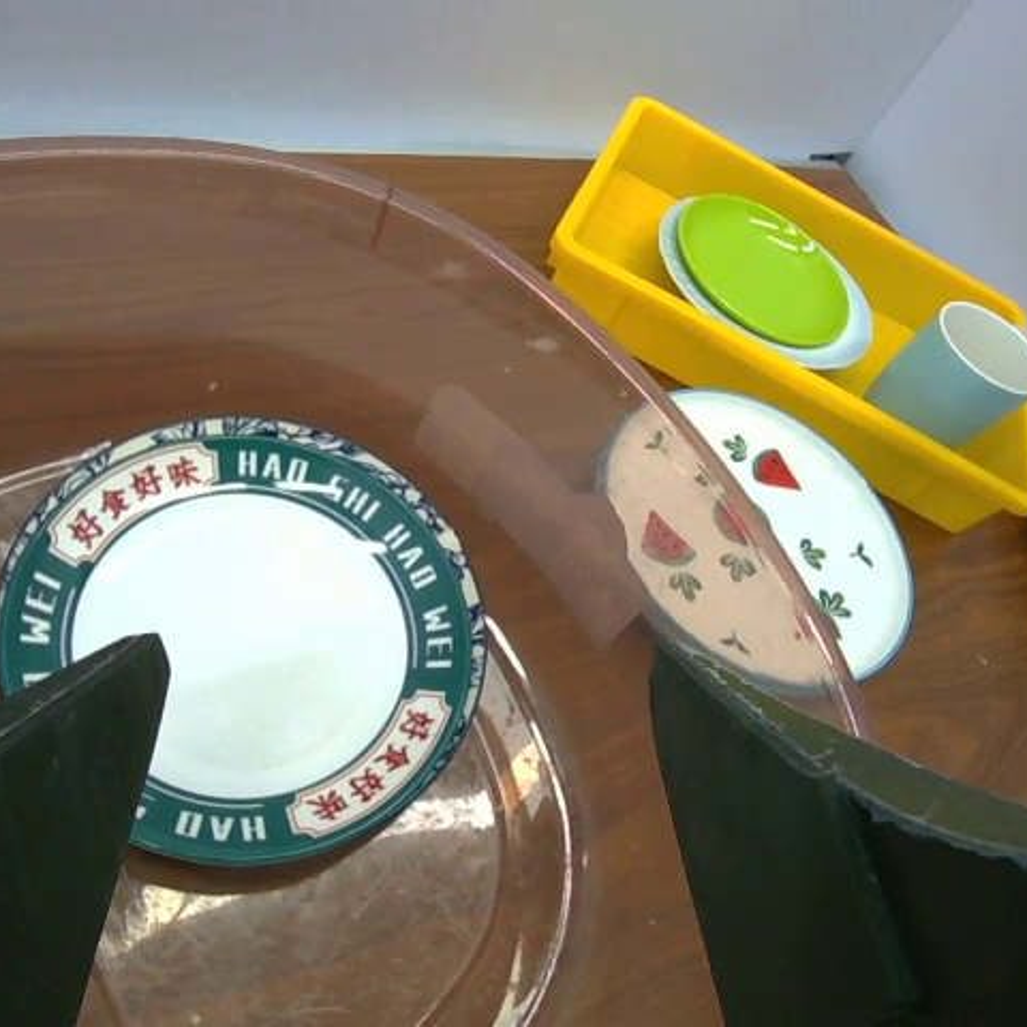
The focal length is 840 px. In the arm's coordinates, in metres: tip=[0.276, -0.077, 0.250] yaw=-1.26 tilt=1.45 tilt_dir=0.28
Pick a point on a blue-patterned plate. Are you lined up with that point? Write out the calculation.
Blue-patterned plate: pixel (304, 589)
Going straight down, the gripper lands at: (264, 904)
Offset right in the image ≈ 0.002 m
Offset up in the image ≈ 0.140 m
Image right, in the arm's axes = (cos(yaw), sin(yaw)) = (cos(-1.26), sin(-1.26)) = (0.306, -0.952)
Image up, in the arm's axes = (-sin(yaw), cos(yaw)) = (0.952, 0.306)
Move = offset right × image right + offset up × image up = 0.002 × (0.306, -0.952) + 0.140 × (0.952, 0.306) = (0.134, 0.041) m
Goal = tip + move = (0.276, -0.077) + (0.134, 0.041) = (0.410, -0.036) m
Distance to move = √(0.134² + 0.041²) = 0.140 m
Lined up (within 0.02 m)? 0.140 ≥ 0.02, so no
